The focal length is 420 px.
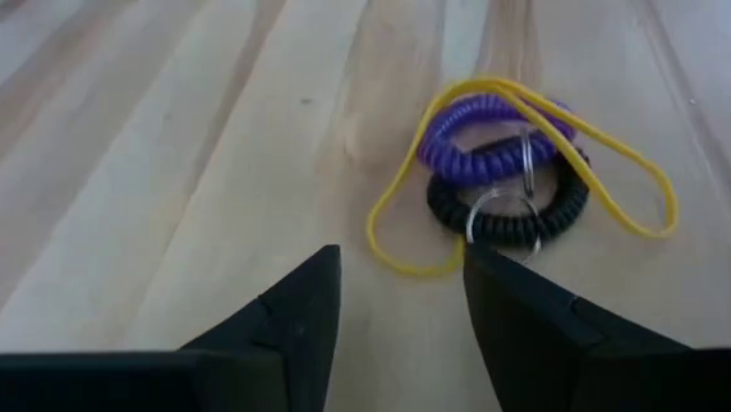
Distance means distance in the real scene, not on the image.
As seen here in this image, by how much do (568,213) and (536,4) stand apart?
0.132 meters

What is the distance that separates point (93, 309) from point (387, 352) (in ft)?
0.309

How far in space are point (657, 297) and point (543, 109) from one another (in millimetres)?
65

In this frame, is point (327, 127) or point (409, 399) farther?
point (327, 127)

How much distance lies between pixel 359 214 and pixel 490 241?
0.044 metres

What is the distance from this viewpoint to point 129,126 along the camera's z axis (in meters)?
0.180

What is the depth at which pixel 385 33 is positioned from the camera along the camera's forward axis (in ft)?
0.663

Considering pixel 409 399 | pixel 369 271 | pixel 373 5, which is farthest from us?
pixel 373 5

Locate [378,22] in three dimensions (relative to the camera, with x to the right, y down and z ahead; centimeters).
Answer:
(0.7, -9.2, 20.8)

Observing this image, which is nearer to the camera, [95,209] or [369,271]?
[369,271]

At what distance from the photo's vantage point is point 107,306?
0.438ft

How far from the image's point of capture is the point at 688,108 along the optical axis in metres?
0.159

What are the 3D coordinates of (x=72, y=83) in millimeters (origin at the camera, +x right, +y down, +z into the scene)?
(-142, -59, 201)

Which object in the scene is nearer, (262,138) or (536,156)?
(536,156)

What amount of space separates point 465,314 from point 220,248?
8.2 cm

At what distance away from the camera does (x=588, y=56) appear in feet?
0.591

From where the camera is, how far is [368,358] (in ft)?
0.385

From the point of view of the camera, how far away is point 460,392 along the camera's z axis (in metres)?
0.110

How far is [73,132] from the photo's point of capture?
0.181 m

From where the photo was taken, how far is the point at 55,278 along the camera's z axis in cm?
14.1

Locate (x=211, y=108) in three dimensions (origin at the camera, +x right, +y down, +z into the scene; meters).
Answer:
(-0.067, -0.043, 0.182)

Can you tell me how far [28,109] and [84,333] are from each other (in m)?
0.126

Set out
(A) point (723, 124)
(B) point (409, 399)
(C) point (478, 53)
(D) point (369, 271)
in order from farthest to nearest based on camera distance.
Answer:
(C) point (478, 53), (A) point (723, 124), (D) point (369, 271), (B) point (409, 399)
